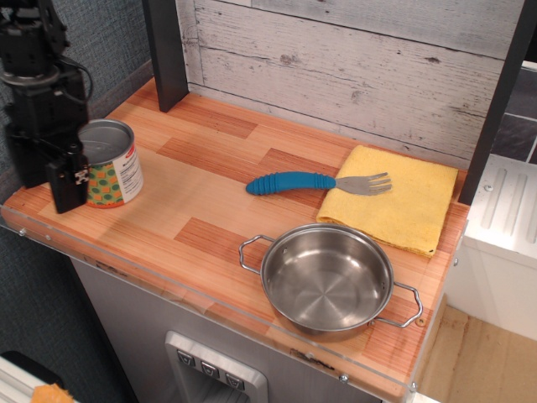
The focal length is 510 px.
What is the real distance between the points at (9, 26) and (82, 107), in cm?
7.7
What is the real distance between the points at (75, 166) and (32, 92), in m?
0.061
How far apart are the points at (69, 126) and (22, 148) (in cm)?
5.4
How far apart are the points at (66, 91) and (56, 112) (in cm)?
1.8
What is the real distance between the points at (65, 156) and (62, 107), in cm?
3.9
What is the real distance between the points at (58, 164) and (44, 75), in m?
0.067
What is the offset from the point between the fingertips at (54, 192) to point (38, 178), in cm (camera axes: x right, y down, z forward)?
-1.9, -1.3, 1.2
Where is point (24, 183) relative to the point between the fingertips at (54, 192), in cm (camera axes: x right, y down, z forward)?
-2.7, -0.8, 0.3
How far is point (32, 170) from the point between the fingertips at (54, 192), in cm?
2.9
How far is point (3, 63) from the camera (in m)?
0.364
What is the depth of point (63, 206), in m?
0.413
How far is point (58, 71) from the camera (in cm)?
38.6
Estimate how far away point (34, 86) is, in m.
0.368
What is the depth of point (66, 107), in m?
0.400
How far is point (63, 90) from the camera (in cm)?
39.2
